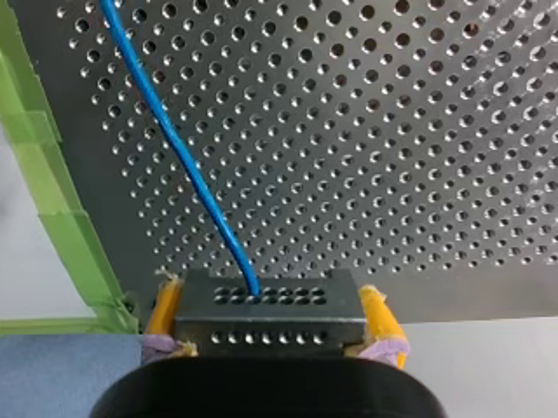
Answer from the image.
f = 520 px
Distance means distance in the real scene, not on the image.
> Report the point-to-point distance between the point at (319, 25) and the point at (469, 25). Roughly is fine. Spell it out.
ninety-one millimetres
> Estimate how far from the lens the point at (124, 279) is. Roughly is fine. Spell it out.
four hundred seventy-six millimetres
> What is the depth value of the point at (469, 25)? Roughly is fine. Spell it out.
three hundred twenty-eight millimetres
> Give the 3D distance separating the point at (250, 77) and the point at (124, 279). Roughly is fine. Spell it out.
two hundred thirty-two millimetres
> Give the depth of the point at (156, 291) relative to the camera. Roughly is fine. Spell it out.
four hundred eighty-two millimetres
> Compared with the point at (407, 84), is the point at (551, 289) closer to the camera?
nope
